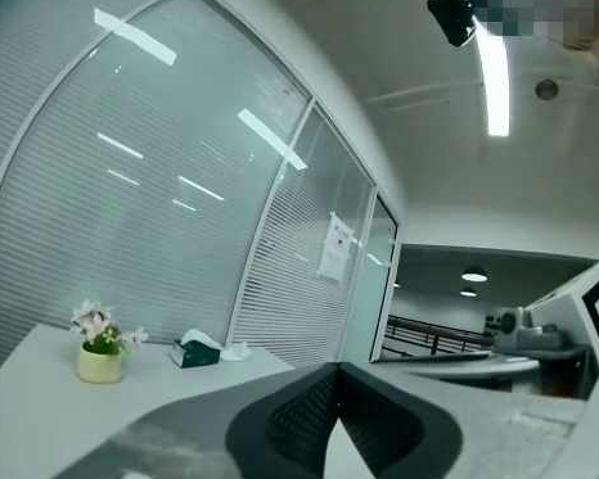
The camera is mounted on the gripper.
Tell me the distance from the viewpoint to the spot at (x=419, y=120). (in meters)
Around 1.99 meters
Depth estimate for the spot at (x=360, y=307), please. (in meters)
Around 1.75 meters
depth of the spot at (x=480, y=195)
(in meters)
Around 1.89 meters
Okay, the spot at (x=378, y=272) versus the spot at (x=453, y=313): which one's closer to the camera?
The spot at (x=378, y=272)
